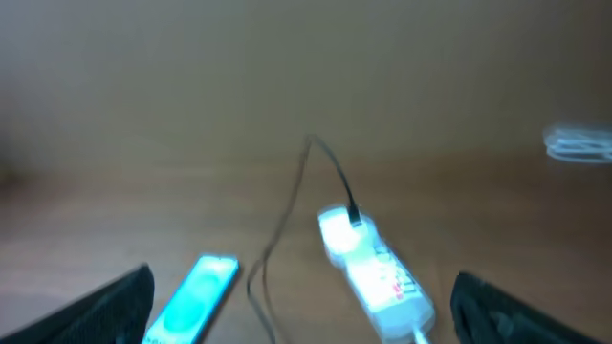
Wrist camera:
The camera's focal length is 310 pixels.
### Of the phone and the white plug near (396, 302), which is nearer to your fingertips?
The white plug

